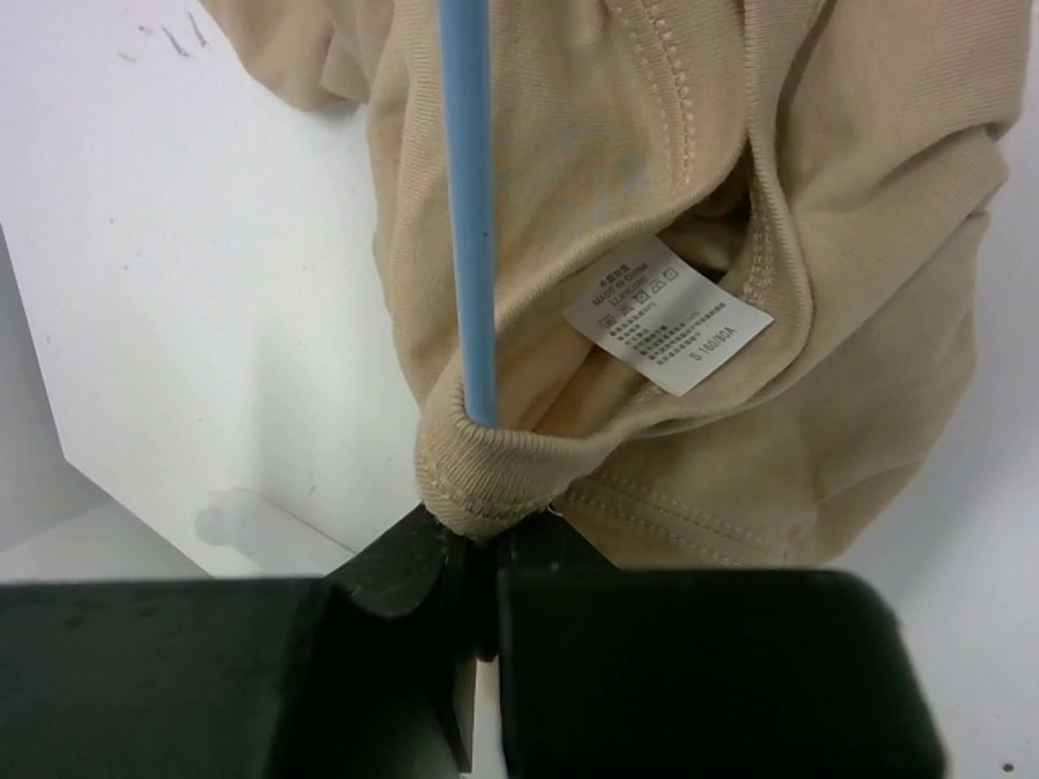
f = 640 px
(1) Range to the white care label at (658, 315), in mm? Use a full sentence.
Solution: From the viewpoint of this photo, the white care label at (658, 315) is 133 millimetres away.
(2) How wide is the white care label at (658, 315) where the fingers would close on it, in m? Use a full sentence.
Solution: The white care label at (658, 315) measures 0.031 metres across.
